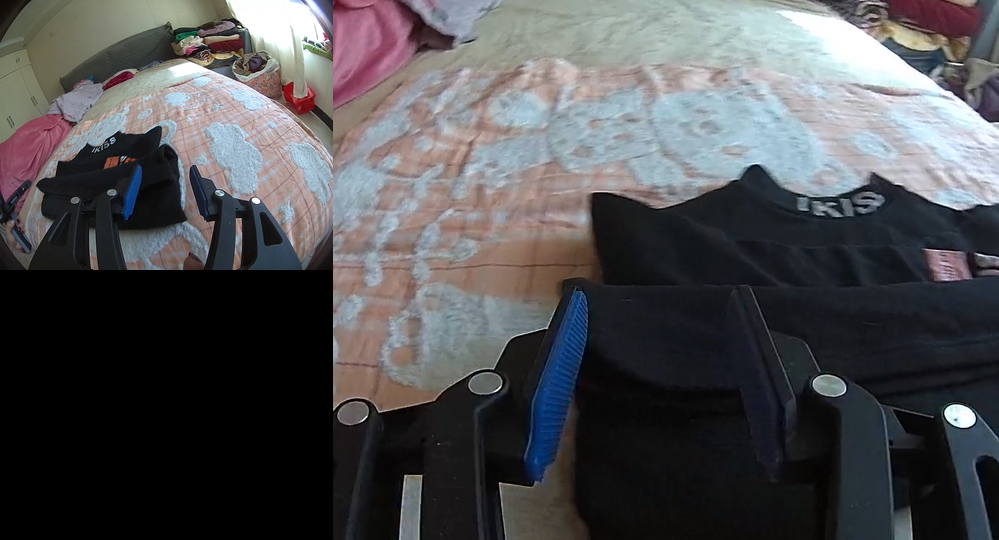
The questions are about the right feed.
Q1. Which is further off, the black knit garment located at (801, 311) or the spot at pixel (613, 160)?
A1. That's the spot at pixel (613, 160).

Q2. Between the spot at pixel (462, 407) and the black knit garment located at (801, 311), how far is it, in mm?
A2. The distance is about 162 millimetres.

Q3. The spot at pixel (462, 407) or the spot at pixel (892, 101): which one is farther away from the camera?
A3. I'd go with the spot at pixel (892, 101).

